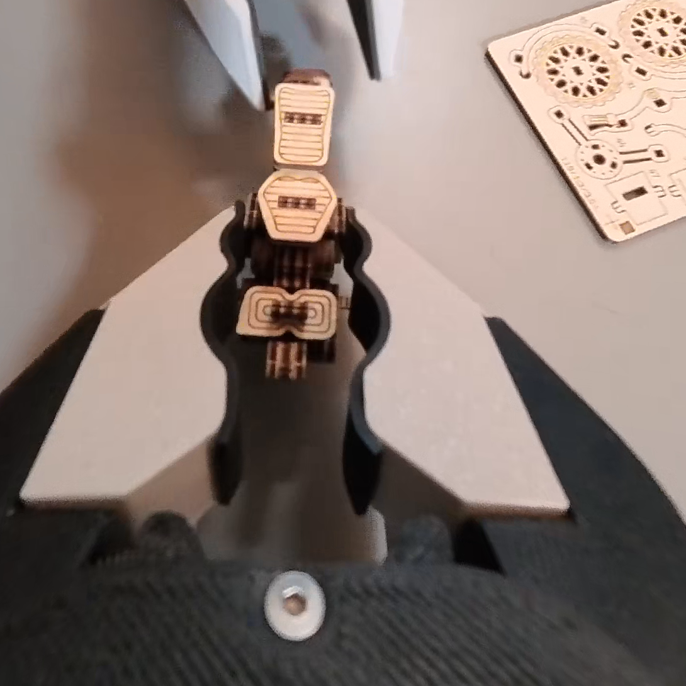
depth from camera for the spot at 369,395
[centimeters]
8.0
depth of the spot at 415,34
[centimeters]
18.9
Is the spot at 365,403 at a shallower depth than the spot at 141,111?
yes
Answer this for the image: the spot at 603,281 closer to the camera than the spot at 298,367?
no
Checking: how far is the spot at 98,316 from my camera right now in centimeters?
8.9
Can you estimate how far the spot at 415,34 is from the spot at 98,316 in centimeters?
17.3
